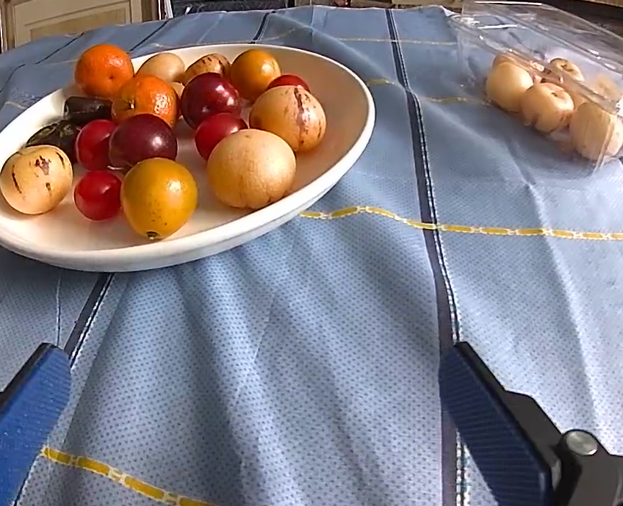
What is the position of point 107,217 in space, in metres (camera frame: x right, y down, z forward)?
(-0.107, -0.018, 0.220)

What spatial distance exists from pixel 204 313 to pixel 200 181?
9.1cm

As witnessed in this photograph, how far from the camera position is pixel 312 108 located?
0.243 metres

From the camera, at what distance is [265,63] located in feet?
0.977

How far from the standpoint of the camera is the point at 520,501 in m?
0.069

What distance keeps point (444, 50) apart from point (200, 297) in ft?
1.249

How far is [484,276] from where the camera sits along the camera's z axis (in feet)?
0.658

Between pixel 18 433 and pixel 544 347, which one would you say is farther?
pixel 544 347

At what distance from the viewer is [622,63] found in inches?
9.35

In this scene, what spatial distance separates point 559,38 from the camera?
296mm

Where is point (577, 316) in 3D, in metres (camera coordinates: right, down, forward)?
(0.122, 0.030, 0.179)

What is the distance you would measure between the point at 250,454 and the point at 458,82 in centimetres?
34.3

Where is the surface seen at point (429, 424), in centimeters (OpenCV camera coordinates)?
(4.4, 6.2, 15.0)

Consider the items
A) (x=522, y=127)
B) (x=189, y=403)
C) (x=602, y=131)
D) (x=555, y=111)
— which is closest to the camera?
(x=189, y=403)

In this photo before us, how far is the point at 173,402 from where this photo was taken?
0.158 m

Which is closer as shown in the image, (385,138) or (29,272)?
(29,272)

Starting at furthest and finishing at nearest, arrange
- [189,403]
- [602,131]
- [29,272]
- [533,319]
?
[602,131]
[29,272]
[533,319]
[189,403]

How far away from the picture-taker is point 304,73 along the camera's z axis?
0.313 m

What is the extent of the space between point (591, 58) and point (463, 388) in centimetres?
28.5

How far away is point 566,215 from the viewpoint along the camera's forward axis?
23.0 cm

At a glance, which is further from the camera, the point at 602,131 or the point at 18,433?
the point at 602,131

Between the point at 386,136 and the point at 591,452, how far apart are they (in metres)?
0.252

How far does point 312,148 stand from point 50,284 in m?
0.161
